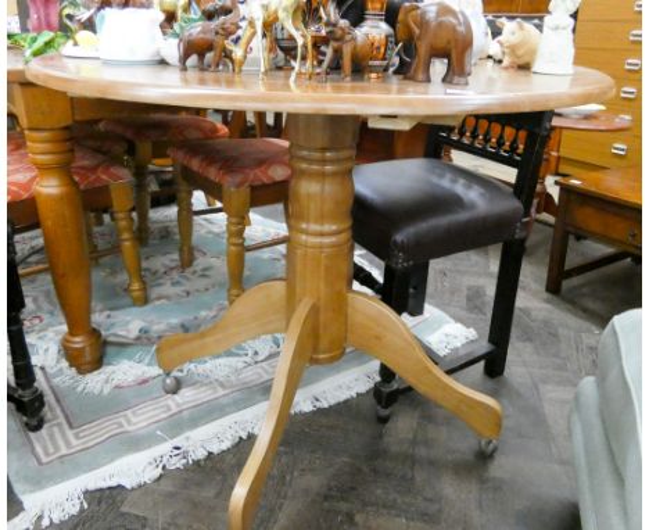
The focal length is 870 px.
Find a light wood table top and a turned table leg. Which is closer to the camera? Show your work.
Light wood table top: at (322, 96), depth ~ 152.3 cm
Turned table leg: at (64, 242), depth ~ 217.9 cm
Depths: 152.3 < 217.9
Answer: light wood table top
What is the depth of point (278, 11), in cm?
169.0
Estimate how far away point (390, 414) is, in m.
2.205
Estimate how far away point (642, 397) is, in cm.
159.8
